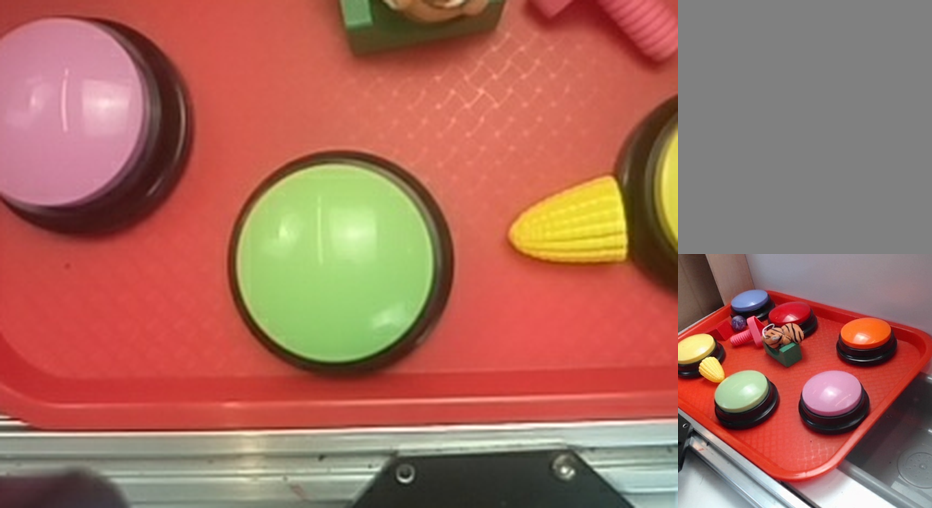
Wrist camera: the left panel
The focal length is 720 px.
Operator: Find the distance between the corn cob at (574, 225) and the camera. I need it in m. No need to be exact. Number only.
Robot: 0.27
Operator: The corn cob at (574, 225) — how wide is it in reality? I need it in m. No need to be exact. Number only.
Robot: 0.03
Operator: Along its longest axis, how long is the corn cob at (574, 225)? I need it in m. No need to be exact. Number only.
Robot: 0.04
